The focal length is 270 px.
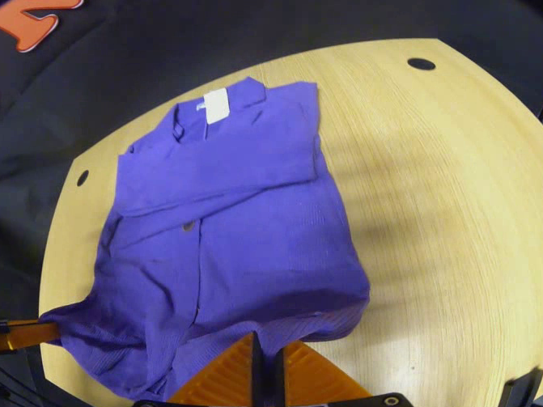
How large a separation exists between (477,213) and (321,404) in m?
0.282

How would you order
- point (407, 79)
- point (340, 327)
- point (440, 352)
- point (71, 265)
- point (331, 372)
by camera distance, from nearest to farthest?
point (331, 372) → point (340, 327) → point (440, 352) → point (407, 79) → point (71, 265)

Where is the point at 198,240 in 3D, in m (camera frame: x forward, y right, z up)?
(0.304, -0.089, -0.051)

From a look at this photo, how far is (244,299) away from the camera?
0.834 feet

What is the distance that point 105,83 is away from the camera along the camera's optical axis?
426 mm

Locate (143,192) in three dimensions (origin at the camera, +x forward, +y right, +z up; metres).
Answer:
(0.376, -0.202, 0.024)

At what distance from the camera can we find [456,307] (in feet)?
0.618

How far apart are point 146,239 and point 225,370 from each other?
0.982 feet

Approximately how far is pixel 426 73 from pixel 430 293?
1.381 ft

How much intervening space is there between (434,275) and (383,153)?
0.178 m

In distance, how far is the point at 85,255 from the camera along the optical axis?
0.408 m

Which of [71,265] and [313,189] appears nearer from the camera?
[313,189]

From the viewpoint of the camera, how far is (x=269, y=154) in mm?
338

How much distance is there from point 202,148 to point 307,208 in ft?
0.691

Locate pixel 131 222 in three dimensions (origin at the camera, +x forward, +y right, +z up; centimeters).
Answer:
(36.7, -22.2, -3.0)

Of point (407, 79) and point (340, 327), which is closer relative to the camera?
point (340, 327)

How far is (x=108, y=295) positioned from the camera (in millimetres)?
308

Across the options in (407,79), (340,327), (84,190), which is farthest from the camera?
(84,190)

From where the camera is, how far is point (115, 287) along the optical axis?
312 millimetres

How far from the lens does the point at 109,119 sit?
0.550 m

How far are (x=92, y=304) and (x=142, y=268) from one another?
123 millimetres

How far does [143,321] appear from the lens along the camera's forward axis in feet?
0.868

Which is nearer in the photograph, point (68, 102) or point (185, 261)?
point (185, 261)
